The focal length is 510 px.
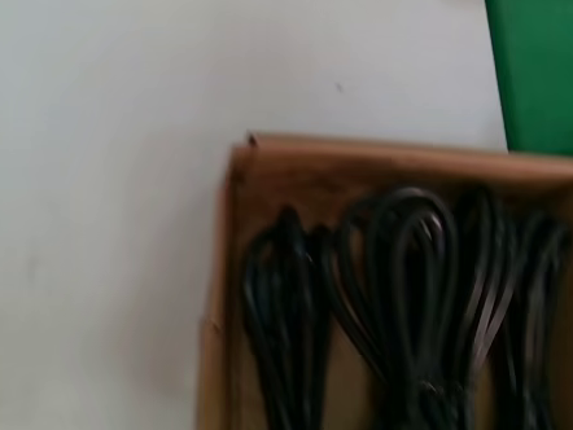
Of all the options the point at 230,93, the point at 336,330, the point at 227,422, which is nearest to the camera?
the point at 227,422

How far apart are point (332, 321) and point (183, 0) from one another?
188mm

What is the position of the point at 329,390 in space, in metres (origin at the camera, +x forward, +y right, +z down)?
(0.240, 0.021, 0.085)

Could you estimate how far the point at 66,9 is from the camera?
0.268 m

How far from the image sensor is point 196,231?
25.5cm

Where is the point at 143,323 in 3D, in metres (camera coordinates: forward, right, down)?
(0.239, -0.067, 0.051)

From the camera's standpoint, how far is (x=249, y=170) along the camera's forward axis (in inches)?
9.38

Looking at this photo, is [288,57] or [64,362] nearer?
[64,362]

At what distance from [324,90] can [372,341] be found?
145 millimetres

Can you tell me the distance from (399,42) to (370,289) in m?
0.164

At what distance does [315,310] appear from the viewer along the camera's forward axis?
215 millimetres

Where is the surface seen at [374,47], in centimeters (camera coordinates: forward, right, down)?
(30.3, 5.2, -9.8)

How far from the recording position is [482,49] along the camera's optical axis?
1.051 feet

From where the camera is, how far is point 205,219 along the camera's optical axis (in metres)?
0.258

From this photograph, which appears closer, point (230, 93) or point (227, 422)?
point (227, 422)

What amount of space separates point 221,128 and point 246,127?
0.54 inches

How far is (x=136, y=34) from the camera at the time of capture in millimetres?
273

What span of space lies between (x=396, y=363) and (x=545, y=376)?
0.278 ft

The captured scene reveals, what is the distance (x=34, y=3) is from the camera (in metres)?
0.265

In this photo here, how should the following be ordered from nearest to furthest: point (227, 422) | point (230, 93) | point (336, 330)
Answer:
1. point (227, 422)
2. point (336, 330)
3. point (230, 93)

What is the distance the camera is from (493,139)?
1.008ft

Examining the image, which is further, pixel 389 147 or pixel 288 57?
pixel 288 57

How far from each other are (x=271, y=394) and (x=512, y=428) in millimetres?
122
